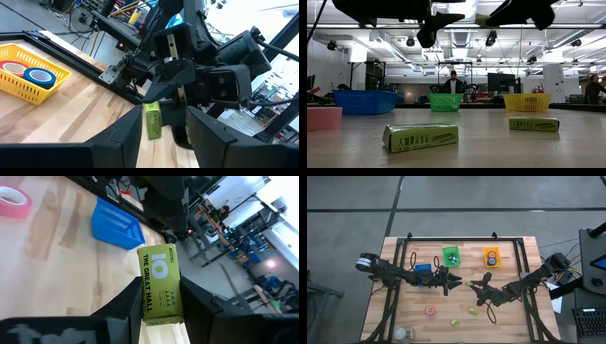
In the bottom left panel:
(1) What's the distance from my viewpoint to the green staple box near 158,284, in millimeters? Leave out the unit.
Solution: 98
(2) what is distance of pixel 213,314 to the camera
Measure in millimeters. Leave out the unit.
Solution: 64
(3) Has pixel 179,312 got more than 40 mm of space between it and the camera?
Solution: yep
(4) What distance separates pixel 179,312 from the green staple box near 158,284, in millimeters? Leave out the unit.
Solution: 21
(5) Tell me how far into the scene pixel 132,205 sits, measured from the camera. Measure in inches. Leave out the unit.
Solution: 26.0
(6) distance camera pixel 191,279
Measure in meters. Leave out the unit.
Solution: 2.877
